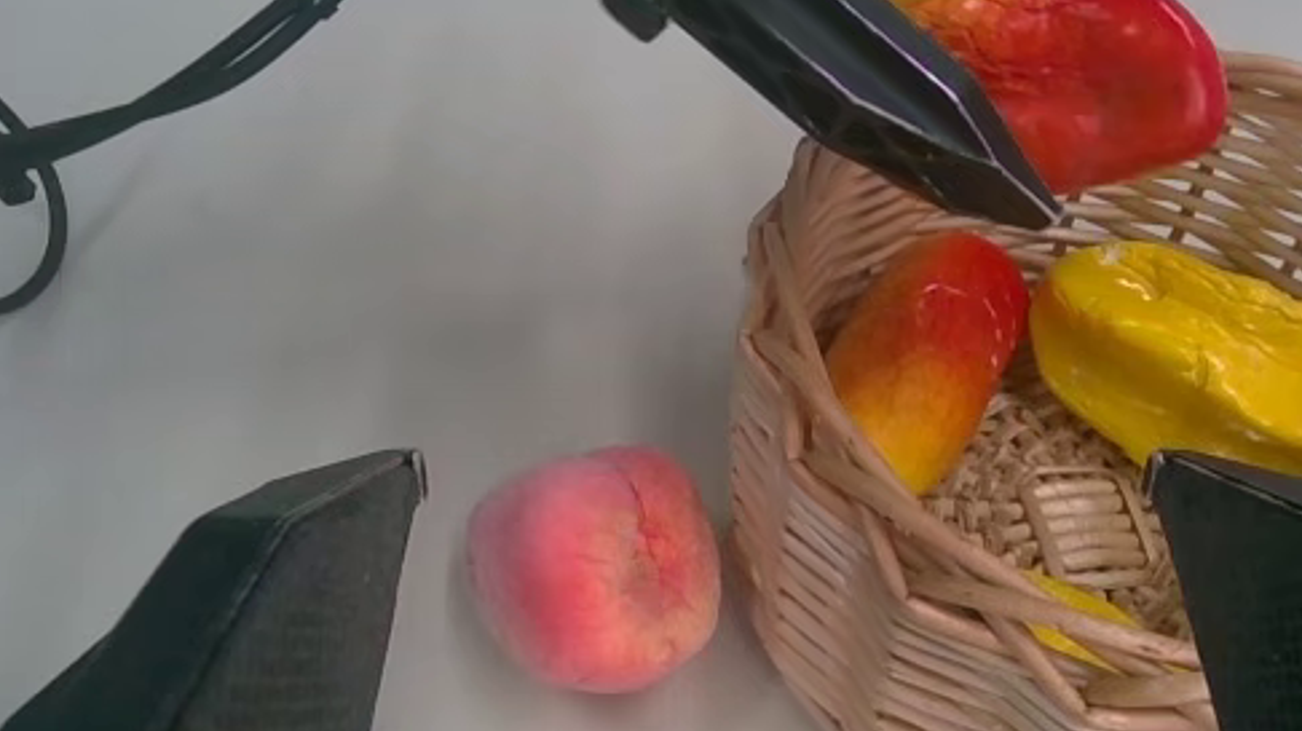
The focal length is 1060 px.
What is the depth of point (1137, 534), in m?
0.29
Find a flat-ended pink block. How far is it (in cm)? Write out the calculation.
Pixel: (593, 555)
Endpoints: (478, 600), (714, 548)
Apparent size = √((714 - 478)² + (600 - 548)²) = 242 px
Physical size ≈ 5.8 cm
Distance = focal length · physical size / apparent size = 1060 · 5.8 / 242 = 25.4 cm
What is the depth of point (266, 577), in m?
0.07
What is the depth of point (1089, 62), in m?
0.18
